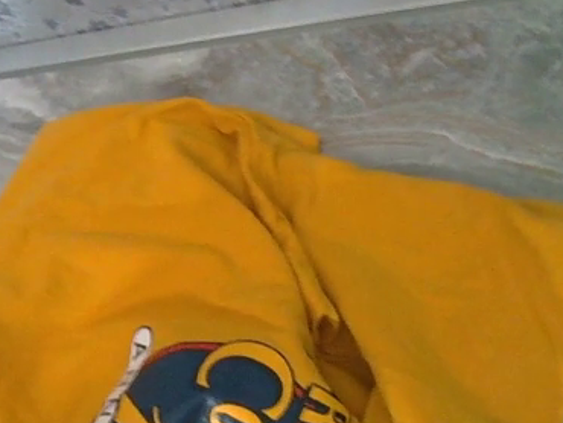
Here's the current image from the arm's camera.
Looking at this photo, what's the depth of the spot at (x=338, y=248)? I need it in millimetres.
About 305 millimetres
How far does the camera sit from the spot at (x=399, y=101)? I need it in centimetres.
About 34.2 centimetres
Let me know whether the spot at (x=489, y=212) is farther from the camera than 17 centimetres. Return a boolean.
True
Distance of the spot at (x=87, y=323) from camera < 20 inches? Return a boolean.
True
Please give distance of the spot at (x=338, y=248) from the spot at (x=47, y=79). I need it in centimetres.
About 23.3 centimetres
